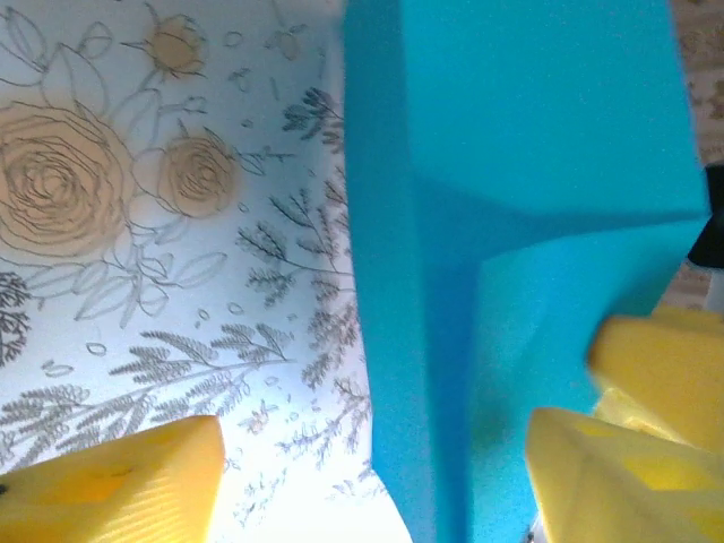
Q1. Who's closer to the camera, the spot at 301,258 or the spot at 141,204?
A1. the spot at 141,204

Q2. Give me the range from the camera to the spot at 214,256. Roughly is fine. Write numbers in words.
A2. fifteen centimetres

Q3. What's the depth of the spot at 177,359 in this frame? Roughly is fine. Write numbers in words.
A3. fifteen centimetres

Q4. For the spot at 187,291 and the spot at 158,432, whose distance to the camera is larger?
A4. the spot at 187,291

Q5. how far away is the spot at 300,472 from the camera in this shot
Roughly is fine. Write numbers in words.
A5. twenty centimetres

